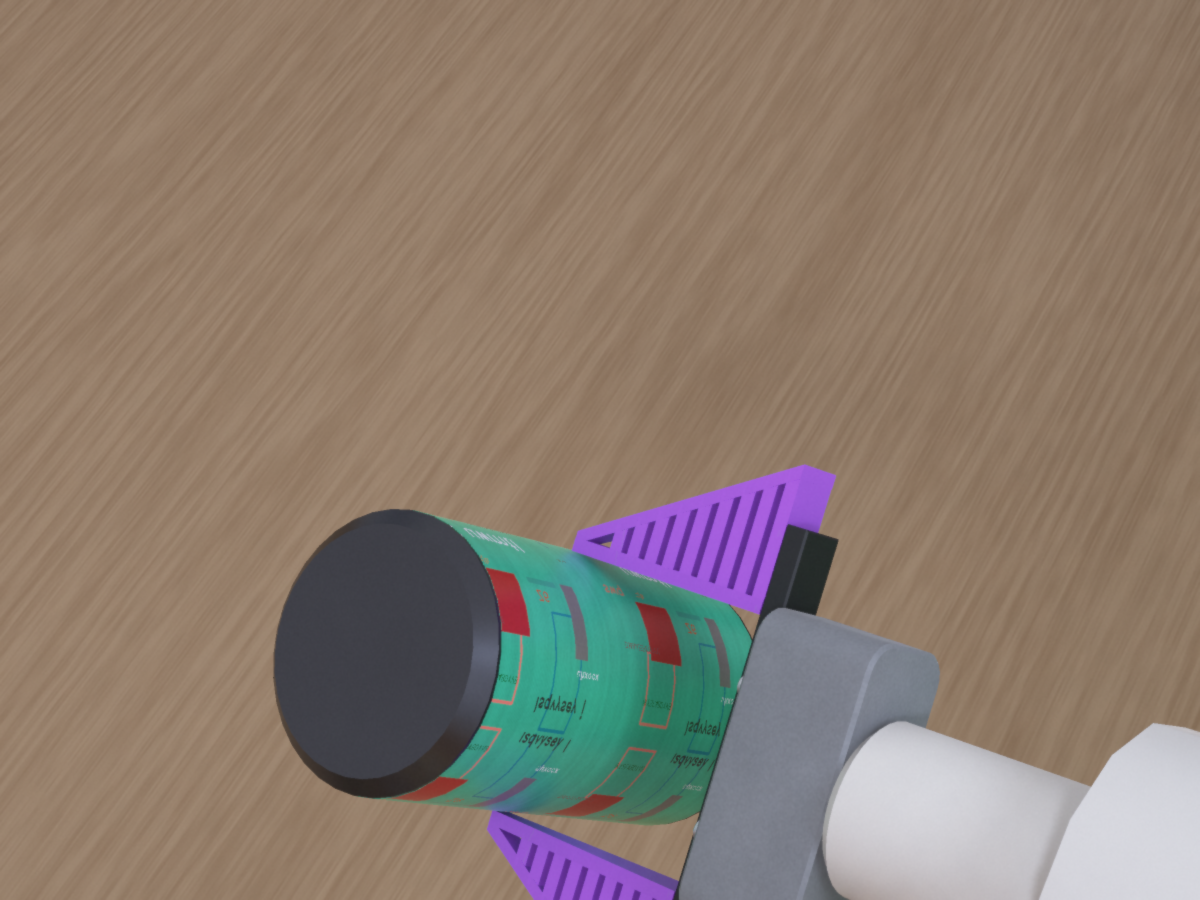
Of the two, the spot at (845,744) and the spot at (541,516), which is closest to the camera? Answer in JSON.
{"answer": "spot at (845,744)"}
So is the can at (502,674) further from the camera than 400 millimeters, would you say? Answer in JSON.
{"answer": true}
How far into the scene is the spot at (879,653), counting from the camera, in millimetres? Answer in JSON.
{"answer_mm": 537}
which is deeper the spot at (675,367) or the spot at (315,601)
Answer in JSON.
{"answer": "spot at (675,367)"}
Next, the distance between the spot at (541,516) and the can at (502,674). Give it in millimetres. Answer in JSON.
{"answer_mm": 1505}
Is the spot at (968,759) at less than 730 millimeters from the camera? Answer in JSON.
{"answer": true}
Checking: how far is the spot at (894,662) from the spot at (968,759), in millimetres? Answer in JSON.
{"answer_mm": 29}
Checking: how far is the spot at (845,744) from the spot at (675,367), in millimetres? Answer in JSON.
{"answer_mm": 1617}
